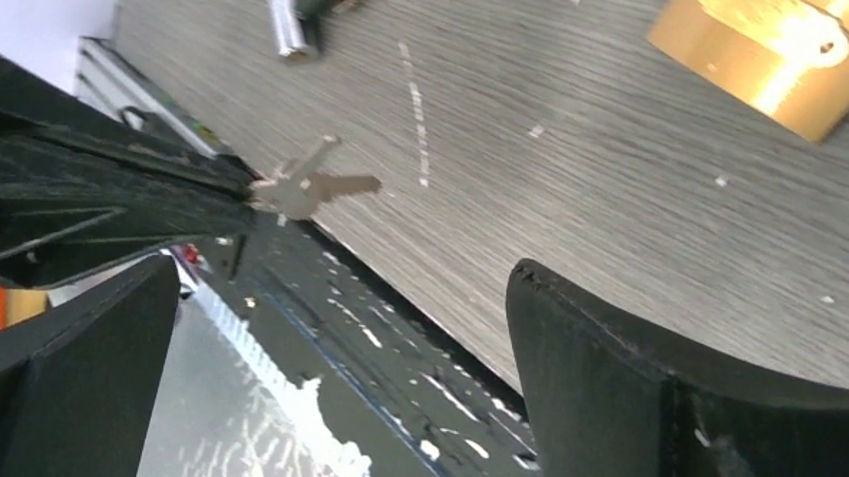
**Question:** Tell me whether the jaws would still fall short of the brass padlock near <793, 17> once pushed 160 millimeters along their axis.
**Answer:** nope

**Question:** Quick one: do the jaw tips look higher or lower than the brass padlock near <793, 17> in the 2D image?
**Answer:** In the 2D image, the jaw tips appear lower than the brass padlock near <793, 17>.

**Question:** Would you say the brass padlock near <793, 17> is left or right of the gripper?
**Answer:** To center on the brass padlock near <793, 17>, the arm must translate right.

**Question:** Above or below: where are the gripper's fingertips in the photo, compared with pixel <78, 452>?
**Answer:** The gripper's fingertips appear above pixel <78, 452> in the photo.

